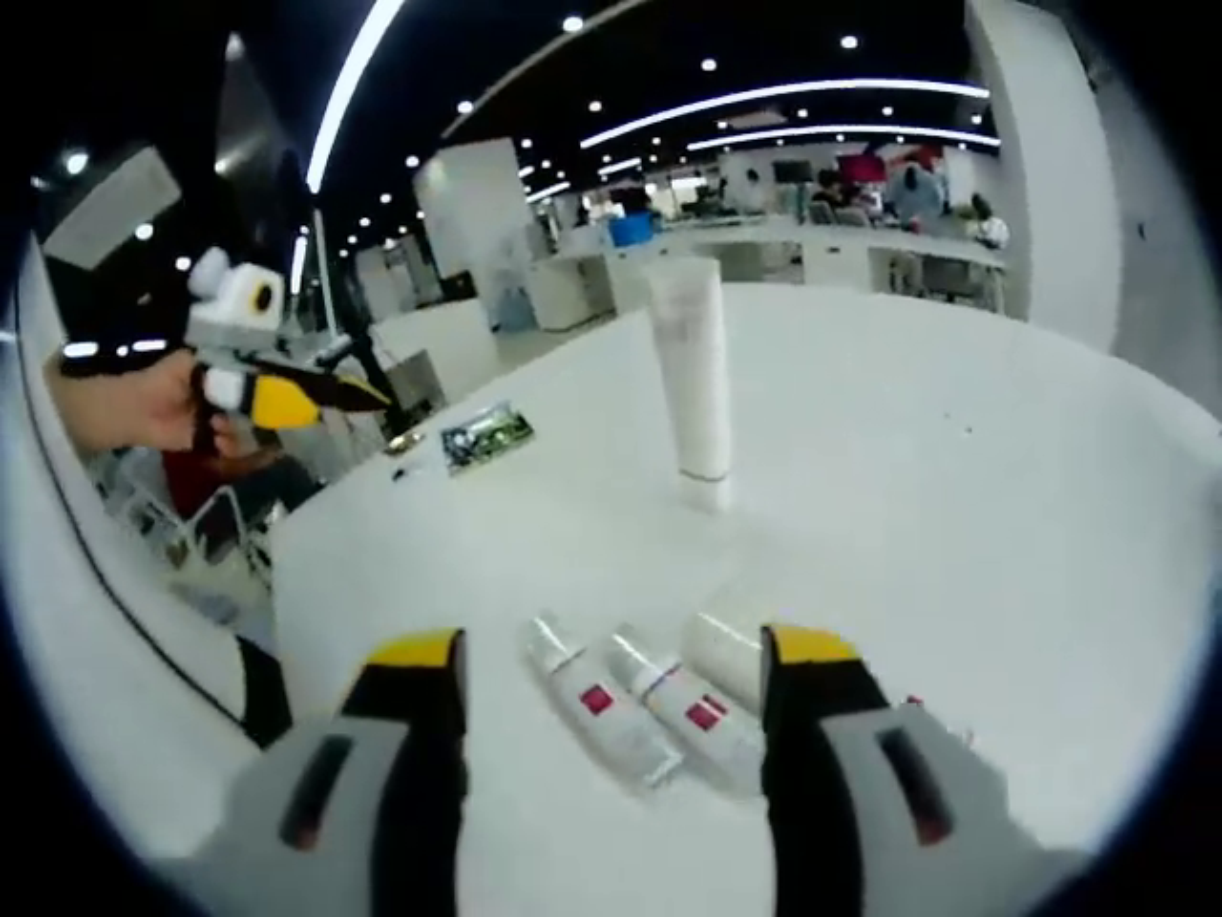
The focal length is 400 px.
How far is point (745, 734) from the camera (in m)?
0.137
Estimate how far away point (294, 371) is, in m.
0.240
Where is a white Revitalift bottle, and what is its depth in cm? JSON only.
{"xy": [631, 740], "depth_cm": 14.8}
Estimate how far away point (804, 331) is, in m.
0.587
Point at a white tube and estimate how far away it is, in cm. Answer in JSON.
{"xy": [684, 285], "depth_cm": 21.9}
